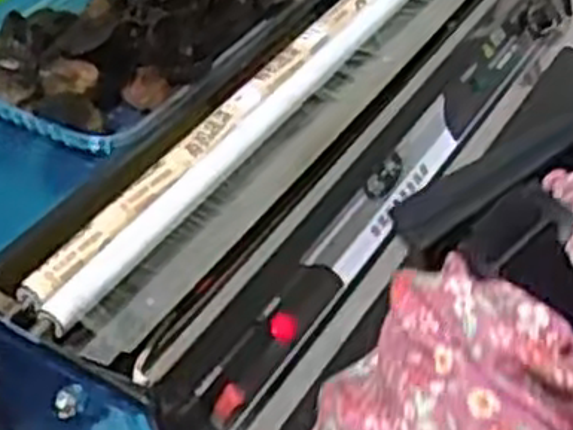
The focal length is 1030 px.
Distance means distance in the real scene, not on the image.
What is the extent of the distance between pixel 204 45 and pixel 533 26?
267mm

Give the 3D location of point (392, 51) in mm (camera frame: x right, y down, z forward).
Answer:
(63, -98, 615)

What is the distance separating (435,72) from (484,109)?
0.257 feet

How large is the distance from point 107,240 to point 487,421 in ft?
0.798

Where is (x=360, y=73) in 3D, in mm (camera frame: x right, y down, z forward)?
(43, -83, 599)

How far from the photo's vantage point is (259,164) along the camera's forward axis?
53.9 cm

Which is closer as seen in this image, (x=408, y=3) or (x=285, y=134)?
(x=285, y=134)

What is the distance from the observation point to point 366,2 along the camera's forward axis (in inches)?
26.03

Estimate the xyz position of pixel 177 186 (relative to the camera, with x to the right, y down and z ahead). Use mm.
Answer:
(-55, -14, 516)

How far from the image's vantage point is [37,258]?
0.472 metres

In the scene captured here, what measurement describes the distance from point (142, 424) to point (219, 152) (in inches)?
6.35

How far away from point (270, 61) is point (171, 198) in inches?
5.37

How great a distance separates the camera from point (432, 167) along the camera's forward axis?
62.2cm

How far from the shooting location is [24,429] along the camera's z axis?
497 mm

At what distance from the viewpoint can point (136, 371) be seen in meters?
0.431

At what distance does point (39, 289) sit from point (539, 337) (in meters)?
0.244

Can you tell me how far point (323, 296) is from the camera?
54.7 centimetres

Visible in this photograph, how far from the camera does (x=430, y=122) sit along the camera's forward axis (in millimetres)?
634

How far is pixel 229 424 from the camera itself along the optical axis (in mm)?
477
